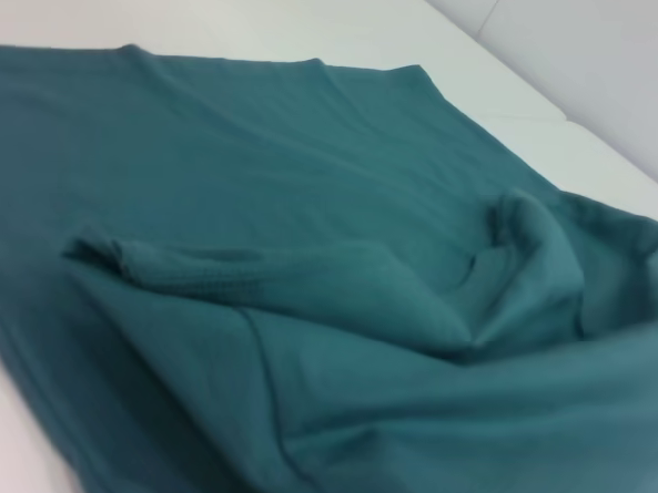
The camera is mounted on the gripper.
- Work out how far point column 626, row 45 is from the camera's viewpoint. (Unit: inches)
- 32.4 in
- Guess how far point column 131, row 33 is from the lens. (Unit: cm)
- 49.3 cm
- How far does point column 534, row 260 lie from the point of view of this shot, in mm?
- 453 mm
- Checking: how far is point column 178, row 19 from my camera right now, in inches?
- 21.7 in
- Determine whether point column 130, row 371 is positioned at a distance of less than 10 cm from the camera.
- no
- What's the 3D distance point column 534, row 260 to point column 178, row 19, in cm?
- 33.6 cm
